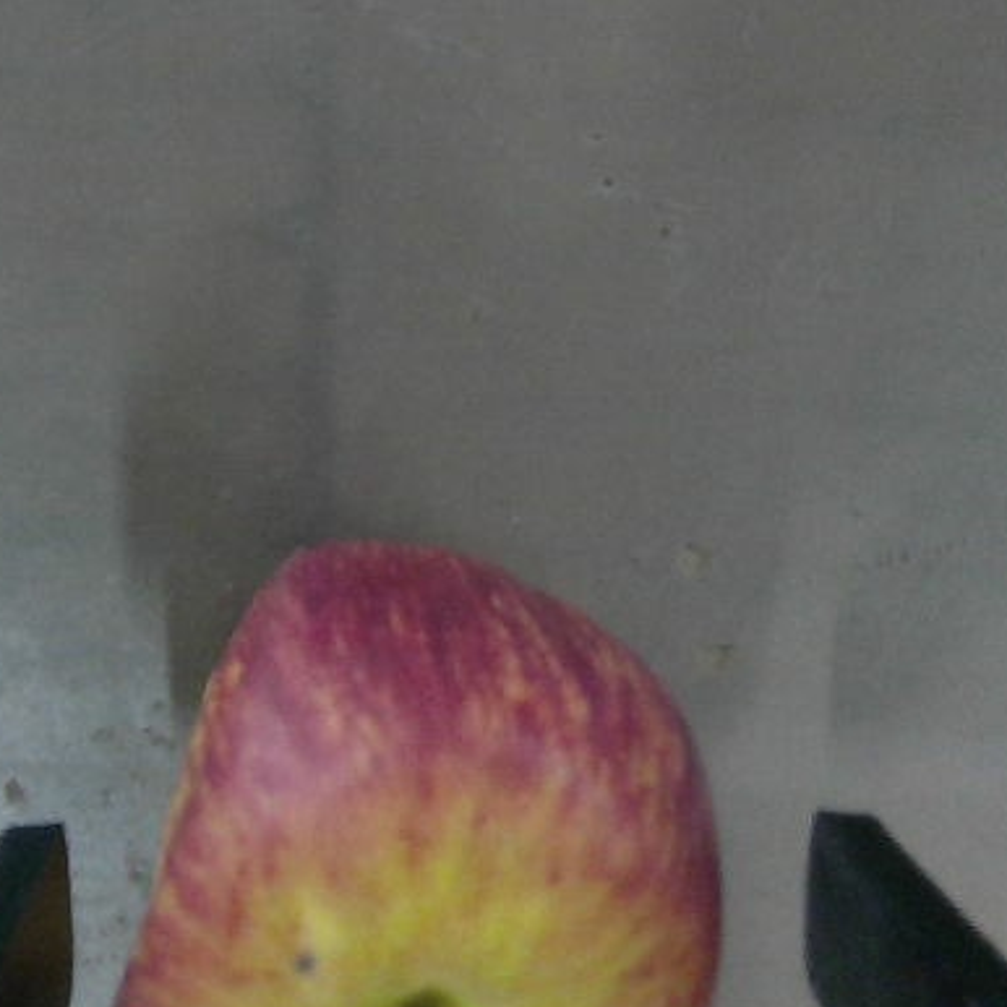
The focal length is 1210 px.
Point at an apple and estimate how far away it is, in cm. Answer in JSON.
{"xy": [436, 830], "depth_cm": 10.1}
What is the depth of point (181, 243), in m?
0.15
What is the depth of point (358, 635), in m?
0.11
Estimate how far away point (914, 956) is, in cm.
11.7
